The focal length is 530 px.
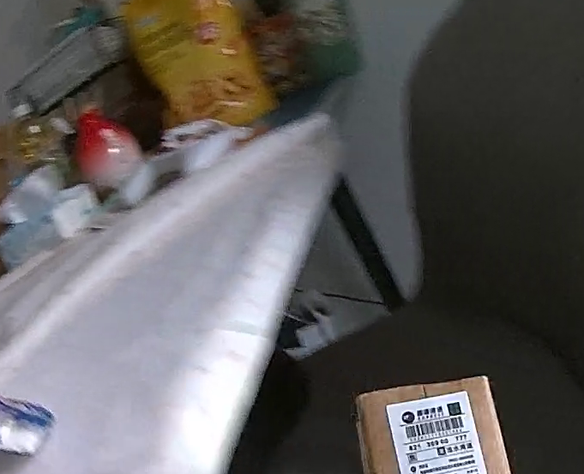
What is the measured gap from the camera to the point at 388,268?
1092 mm

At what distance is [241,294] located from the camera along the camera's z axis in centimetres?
32.6

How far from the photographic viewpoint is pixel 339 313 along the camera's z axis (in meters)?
1.176

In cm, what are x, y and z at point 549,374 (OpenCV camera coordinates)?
(27.9, 14.5, 51.2)

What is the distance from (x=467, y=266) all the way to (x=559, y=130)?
233 millimetres

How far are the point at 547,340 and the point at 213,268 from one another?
40.1 centimetres

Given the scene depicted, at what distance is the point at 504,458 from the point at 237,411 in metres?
0.184

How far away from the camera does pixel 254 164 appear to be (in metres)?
0.511

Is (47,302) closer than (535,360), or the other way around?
(47,302)

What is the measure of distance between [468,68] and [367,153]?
1.562 ft

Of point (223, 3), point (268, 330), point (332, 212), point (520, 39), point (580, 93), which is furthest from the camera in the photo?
point (332, 212)

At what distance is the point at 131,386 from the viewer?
0.922 ft

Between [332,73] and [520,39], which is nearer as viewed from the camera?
[520,39]

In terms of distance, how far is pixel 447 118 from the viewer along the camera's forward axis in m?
0.592

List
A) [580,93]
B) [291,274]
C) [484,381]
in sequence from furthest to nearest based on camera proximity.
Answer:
[580,93] > [291,274] > [484,381]

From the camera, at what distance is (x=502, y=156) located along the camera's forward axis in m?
0.534

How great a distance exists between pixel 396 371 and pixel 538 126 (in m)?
0.333

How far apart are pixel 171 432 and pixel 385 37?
844 millimetres

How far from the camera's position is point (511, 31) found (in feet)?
1.643

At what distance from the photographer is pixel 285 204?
1.388 ft

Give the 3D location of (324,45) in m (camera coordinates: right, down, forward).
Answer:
(0.037, -0.337, 0.883)

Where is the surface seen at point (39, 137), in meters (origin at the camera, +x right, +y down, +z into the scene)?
(-0.489, -0.213, 0.915)

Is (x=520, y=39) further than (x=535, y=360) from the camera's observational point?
No
